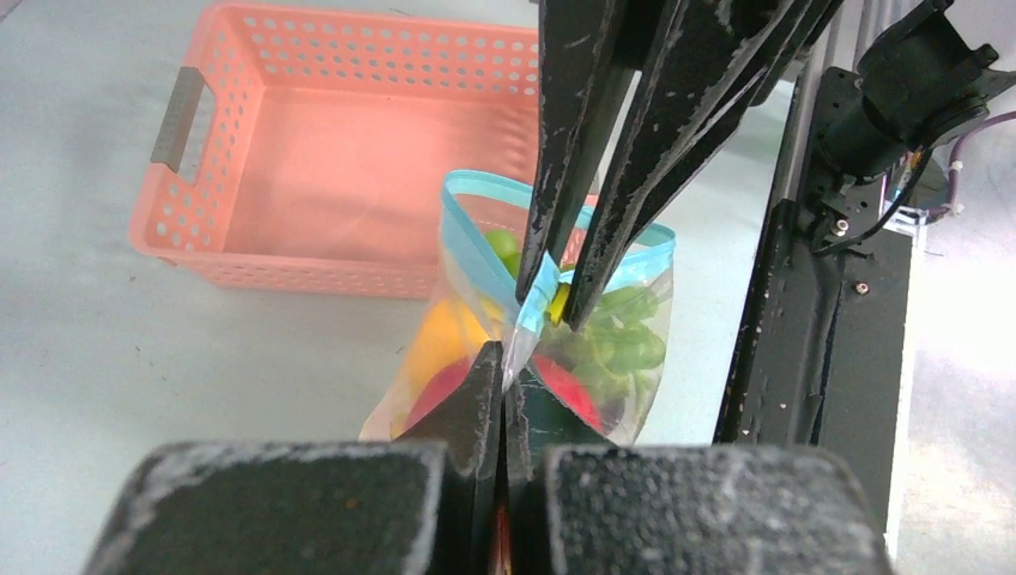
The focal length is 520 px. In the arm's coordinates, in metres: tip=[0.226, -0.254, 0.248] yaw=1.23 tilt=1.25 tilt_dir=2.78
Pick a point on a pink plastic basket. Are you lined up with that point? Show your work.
Pink plastic basket: at (324, 264)
Where the gripper would land if lowered straight down: (506, 354)
Offset right in the image ≈ -0.107 m
Offset up in the image ≈ 0.096 m
Image right, in the arm's axes = (cos(yaw), sin(yaw)) = (cos(1.23), sin(1.23)) = (0.334, 0.942)
Image up, in the arm's axes = (-sin(yaw), cos(yaw)) = (-0.942, 0.334)
Move = offset right × image right + offset up × image up = -0.107 × (0.334, 0.942) + 0.096 × (-0.942, 0.334) = (-0.126, -0.069) m
Goal = tip + move = (0.226, -0.254) + (-0.126, -0.069) = (0.100, -0.323) m
Distance to move = √((-0.126)² + (-0.069)²) = 0.144 m
Lined up (within 0.02 m)? 0.144 ≥ 0.02, so no
